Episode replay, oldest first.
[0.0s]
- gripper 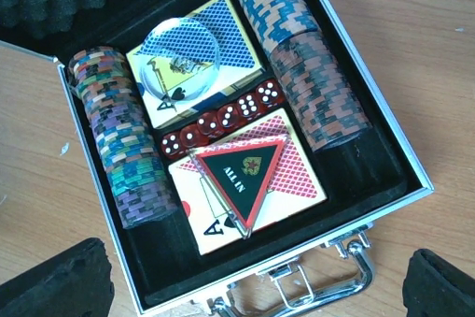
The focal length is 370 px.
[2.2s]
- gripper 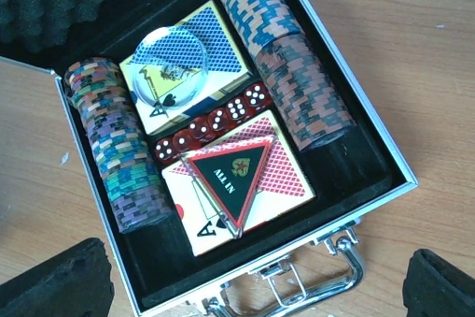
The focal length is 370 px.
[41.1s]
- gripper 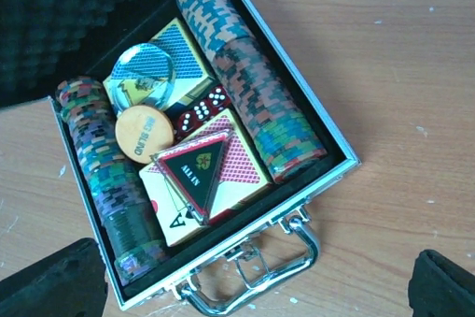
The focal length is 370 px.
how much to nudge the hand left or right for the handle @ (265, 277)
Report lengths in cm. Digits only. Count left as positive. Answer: -0.4
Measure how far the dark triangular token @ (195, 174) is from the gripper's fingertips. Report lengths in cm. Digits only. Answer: 17.6
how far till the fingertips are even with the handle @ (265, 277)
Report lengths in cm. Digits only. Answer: 11.2
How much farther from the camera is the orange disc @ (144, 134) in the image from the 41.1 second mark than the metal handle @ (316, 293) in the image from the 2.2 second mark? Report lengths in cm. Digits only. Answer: 5.4
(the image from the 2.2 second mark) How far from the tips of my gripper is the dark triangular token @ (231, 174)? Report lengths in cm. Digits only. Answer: 14.6
